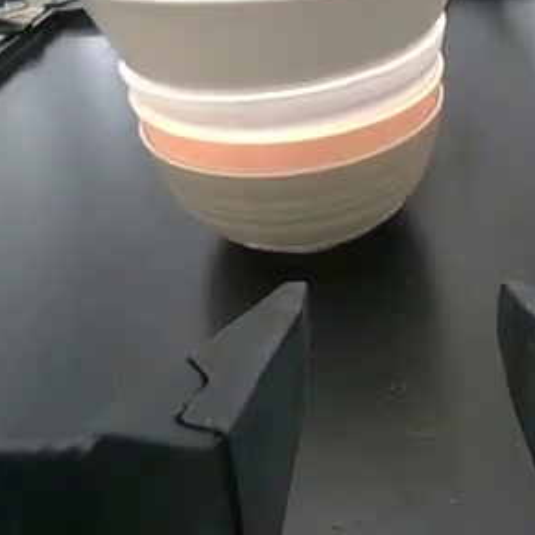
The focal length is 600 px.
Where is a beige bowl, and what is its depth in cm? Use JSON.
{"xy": [242, 43], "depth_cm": 21.0}
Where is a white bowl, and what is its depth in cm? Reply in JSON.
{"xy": [356, 95], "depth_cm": 23.3}
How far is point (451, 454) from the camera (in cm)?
21.9
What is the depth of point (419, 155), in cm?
27.6
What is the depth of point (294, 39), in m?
0.210
